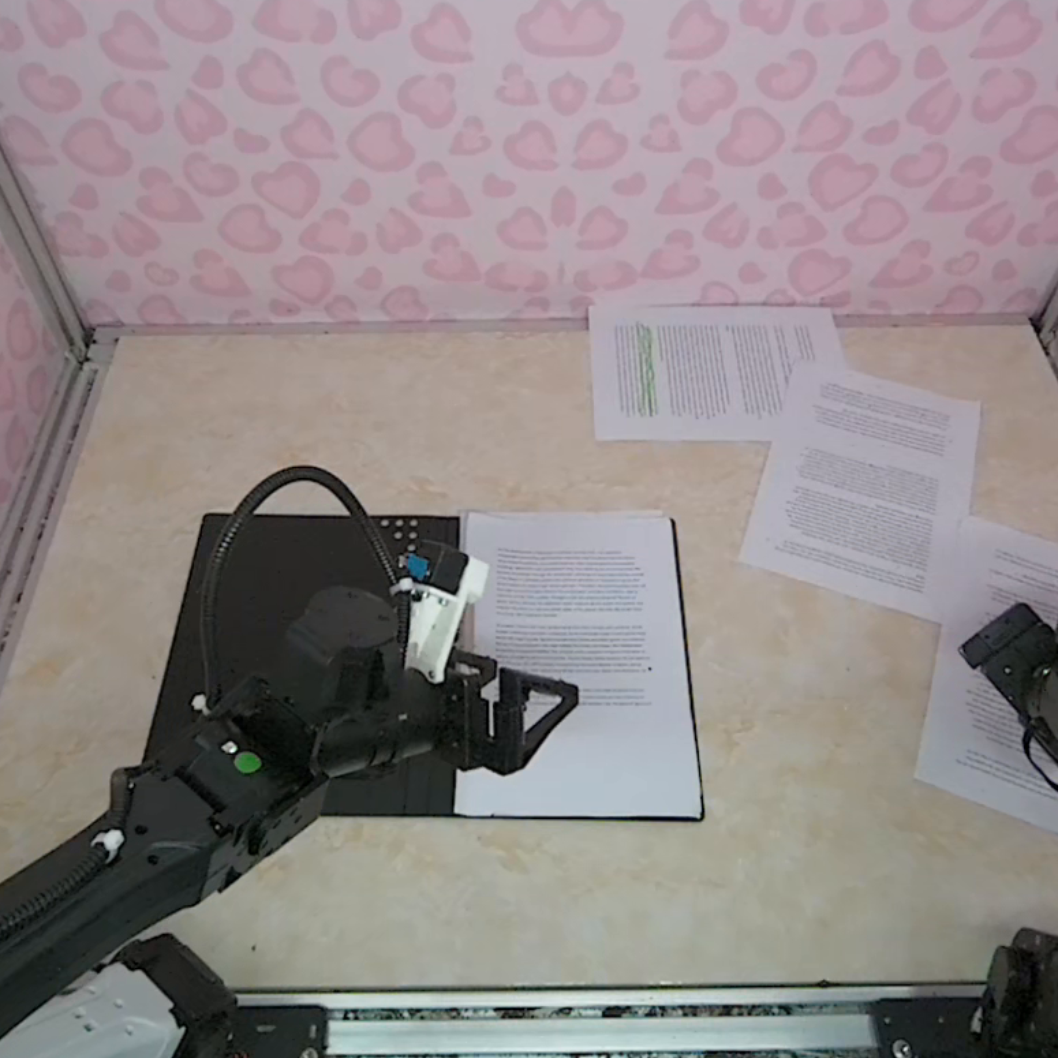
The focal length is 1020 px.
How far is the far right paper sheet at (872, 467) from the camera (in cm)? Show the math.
Opposite edges: (767, 458), (978, 476)
Actual size ≈ 22.1 cm
Size in pixels = sqrt((978 - 767)^2 + (476 - 458)^2) = 212 px
Depth = focal length * actual size / size in pixels = 1020 * 22.1 / 212 = 106.3 cm
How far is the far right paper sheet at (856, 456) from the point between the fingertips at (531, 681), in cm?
51.5
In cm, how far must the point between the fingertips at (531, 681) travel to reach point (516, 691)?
10.1
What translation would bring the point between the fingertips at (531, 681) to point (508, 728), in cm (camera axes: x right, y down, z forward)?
-1.7, 0.4, -10.3
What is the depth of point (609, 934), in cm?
81.0
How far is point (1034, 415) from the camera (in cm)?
115.1
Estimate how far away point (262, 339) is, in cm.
123.3
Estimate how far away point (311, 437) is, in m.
1.136
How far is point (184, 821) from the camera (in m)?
0.550
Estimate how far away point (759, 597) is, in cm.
99.9
